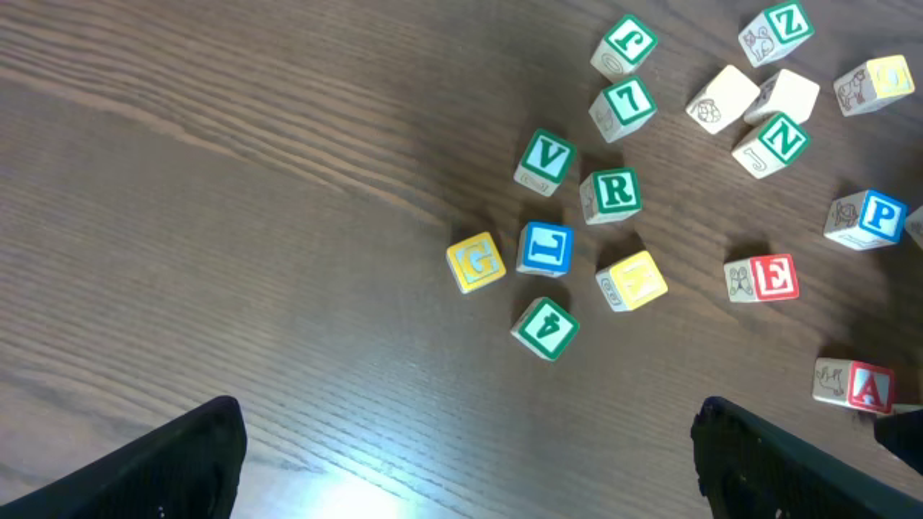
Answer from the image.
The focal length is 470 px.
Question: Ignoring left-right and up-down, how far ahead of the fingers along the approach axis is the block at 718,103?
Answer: Approximately 270mm.

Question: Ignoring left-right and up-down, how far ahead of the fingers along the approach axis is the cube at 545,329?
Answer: Approximately 176mm.

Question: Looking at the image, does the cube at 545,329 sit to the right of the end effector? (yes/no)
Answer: yes

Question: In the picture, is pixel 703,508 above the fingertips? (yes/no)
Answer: No.

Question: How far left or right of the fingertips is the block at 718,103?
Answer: 178mm to the right, roughly.

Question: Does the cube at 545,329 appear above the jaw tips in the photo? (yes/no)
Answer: Yes.

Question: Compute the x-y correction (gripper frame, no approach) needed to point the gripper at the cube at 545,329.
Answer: The gripper should go 51mm to the right and 97mm down.

